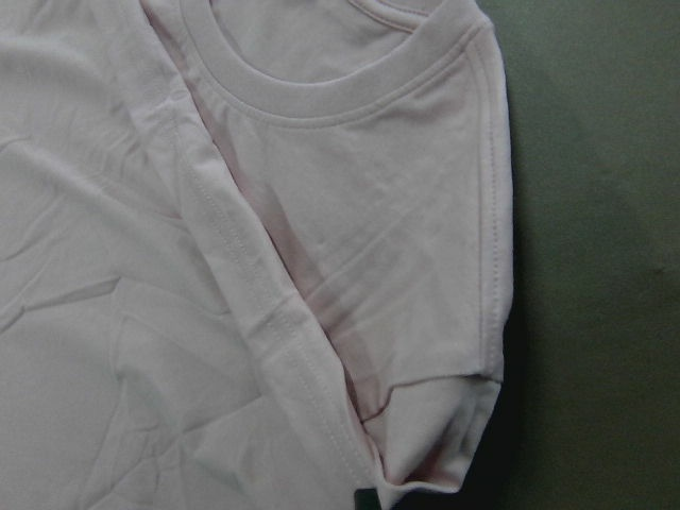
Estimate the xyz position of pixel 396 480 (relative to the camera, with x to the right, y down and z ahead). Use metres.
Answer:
(0.019, 0.079, 0.170)

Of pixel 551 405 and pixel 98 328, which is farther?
pixel 98 328

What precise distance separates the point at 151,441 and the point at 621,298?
0.687 ft

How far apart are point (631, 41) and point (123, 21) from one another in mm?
245

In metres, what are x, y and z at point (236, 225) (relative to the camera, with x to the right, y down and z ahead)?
(-0.046, -0.012, 0.215)

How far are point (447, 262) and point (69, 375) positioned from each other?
0.207 meters

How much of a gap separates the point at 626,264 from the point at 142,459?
0.223 m

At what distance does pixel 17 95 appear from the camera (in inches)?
11.77

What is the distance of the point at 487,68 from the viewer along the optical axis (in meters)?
0.185

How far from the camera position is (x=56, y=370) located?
0.862ft

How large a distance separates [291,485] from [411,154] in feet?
0.468

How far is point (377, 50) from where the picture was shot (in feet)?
0.671

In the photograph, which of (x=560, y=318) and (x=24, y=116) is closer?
(x=560, y=318)

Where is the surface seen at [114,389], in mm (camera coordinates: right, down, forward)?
(-114, 68, 245)

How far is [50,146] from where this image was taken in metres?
0.282

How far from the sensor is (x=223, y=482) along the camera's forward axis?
0.705 feet

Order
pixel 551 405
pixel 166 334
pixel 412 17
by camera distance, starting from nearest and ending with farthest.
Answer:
1. pixel 551 405
2. pixel 412 17
3. pixel 166 334

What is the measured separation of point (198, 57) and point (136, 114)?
44mm

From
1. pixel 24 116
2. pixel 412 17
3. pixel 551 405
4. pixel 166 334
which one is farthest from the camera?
pixel 24 116

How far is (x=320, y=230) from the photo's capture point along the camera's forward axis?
0.208 metres

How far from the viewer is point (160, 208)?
0.799 ft

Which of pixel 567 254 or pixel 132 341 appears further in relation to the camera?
pixel 132 341

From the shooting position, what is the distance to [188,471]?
0.732ft
